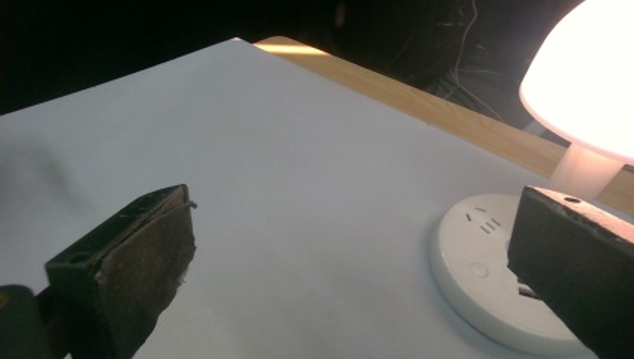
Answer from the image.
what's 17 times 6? 17 times 6 is 102.
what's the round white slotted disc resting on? the white tabletop surface
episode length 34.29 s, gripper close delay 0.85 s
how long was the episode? The episode was 34.29 s long.
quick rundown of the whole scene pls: Two dark, worn gripper jaws reach in over a mostly empty white surface with a light wood edge behind it. On the right there's a lit lamp with a domed shade and a round white disc with slots, partly hidden by the right jaw. The background is dark, with some thin cables visible at the upper right.
What's the depth to the glowing dome shade near column 583, row 83? Give it in millimeters. No need to be exact. Leave out the unit. 130
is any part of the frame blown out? Yes, the lamp shade at the upper right is overexposed to nearly pure white.
